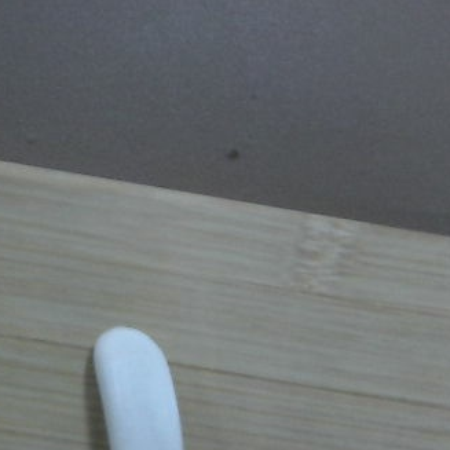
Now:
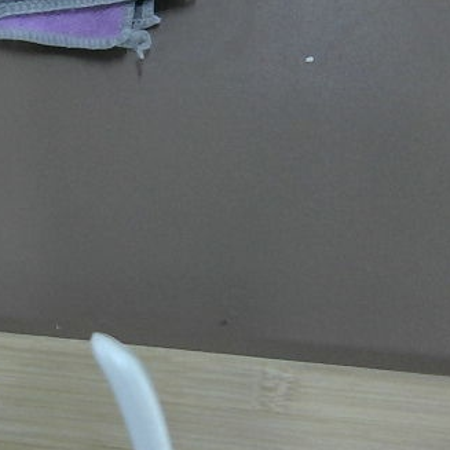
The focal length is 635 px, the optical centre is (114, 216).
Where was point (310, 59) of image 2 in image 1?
out of view
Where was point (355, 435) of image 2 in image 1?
[437, 336]
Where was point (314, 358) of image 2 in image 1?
[369, 219]
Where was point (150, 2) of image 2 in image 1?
out of view
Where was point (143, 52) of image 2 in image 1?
out of view
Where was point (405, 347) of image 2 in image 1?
out of view
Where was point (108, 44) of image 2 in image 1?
out of view
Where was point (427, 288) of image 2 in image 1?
out of view
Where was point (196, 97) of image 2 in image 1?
out of view
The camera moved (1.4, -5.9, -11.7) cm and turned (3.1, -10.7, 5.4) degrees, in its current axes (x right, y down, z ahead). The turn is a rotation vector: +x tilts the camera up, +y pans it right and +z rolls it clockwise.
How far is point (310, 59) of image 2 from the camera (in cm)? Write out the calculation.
Same point in image 1: out of view, so can't triangulate
Estimated depth ~ 28.1 cm
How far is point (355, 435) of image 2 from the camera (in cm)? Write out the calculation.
Same point in image 1: (437, 336)
Lens distortion: small
Corrected for the turn = (437, 336) rotated by (-3.1, 10.7, -5.4) degrees = (623, 348)
Shift in x = 623 - 355 = 268 px
Pixels from centre = 623 - 114 = 509 px
Depth = (focal length * move right - pixels from centre * move ahead) / shift = (635 * 1.4 - 509 * (-11.7)) / 268 = (889 - (-5955.3)) / 268 = 6844.3 / 268 = 25.5 cm
